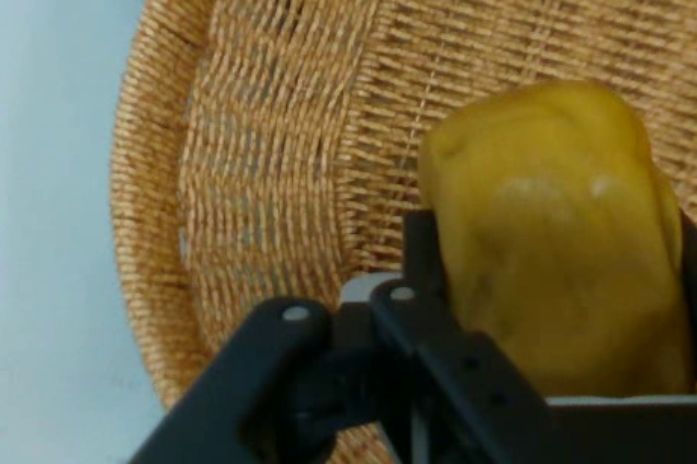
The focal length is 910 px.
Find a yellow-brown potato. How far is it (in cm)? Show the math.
Position in the image: (543, 186)
Opposite edges: (442, 253), (680, 232)
Size in pixels = sqrt((680 - 442)^2 + (253 - 232)^2) = 239 px
Physical size: about 4.4 cm
Depth = focal length * physical size / size in pixels = 910 * 4.4 / 239 = 16.8 cm
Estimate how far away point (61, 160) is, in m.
0.402
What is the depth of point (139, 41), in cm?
27.7
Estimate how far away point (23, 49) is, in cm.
40.9
